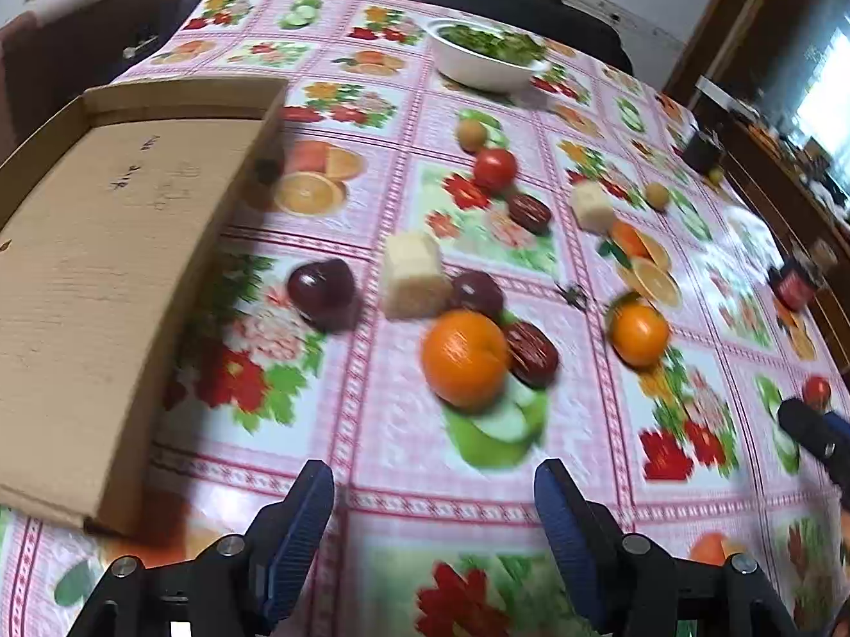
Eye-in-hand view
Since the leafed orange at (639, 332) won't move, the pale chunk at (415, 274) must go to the right in the image to meet it.
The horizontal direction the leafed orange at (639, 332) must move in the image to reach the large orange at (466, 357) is left.
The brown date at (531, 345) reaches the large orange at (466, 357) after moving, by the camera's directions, 0.031 m left, 0.006 m down and 0.027 m back.
